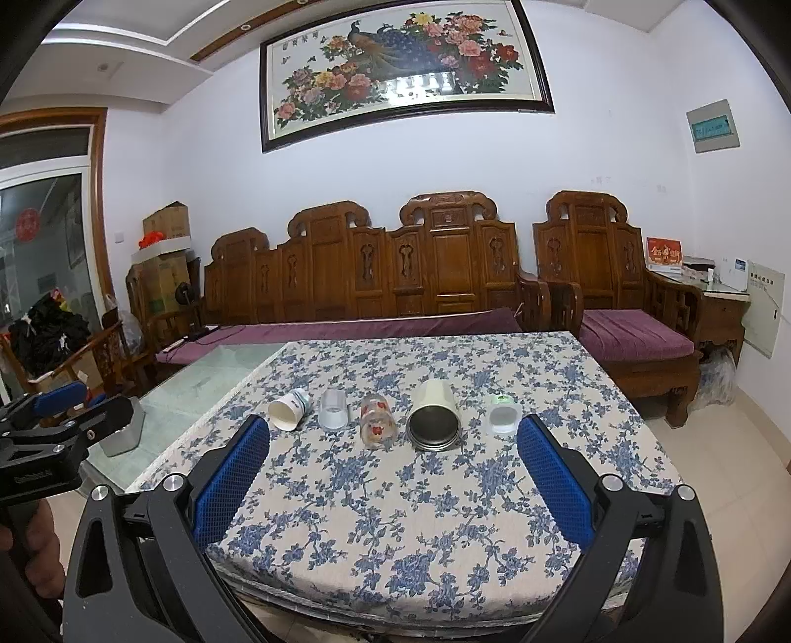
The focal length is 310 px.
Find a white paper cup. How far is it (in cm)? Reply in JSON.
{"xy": [289, 409], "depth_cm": 56.3}
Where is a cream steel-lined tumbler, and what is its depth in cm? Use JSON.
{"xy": [434, 414], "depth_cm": 47.9}
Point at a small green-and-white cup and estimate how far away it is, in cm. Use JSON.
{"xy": [503, 414], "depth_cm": 49.3}
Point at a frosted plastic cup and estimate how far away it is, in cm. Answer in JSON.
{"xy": [332, 408], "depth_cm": 57.5}
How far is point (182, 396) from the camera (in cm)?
74.9
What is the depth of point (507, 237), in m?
1.476
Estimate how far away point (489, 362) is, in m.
0.767
